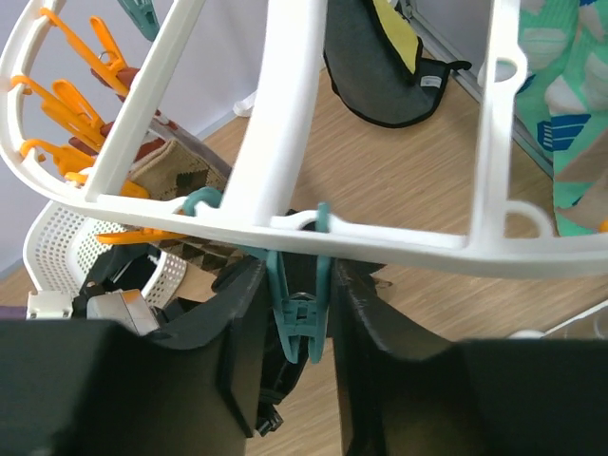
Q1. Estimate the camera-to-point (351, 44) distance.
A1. It's roughly 0.428 metres from the lens.

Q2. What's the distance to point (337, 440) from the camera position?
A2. Approximately 0.472 metres.

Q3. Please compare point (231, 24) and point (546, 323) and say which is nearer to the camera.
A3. Point (546, 323) is closest.

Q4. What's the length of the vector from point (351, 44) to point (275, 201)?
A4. 0.359 metres or so.

